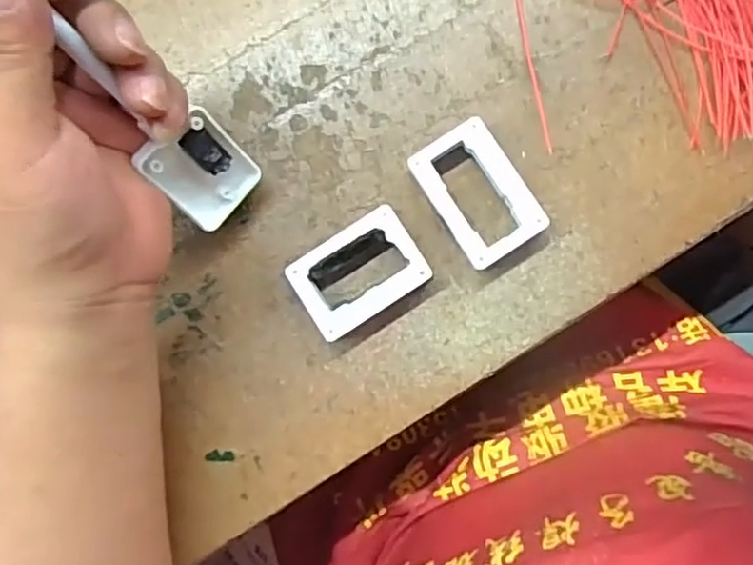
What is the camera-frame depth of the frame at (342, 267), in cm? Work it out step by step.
Opposite edges: (304, 309), (412, 239)
True size parallel to the image plane ~ 5.9 cm
Size in the image = sqrt((412 - 304)**2 + (309 - 239)**2) = 129 px
Focal length ~ 660 px
Distance from the camera = focal length * true size / size in the image = 660 * 5.9 / 129 = 30.2 cm
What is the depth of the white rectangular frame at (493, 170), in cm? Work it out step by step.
Opposite edges: (440, 137), (516, 251)
True size parallel to the image plane ~ 6.4 cm
Size in the image = sqrt((516 - 440)**2 + (251 - 137)**2) = 137 px
Distance from the camera = focal length * true size / size in the image = 660 * 6.4 / 137 = 30.8 cm
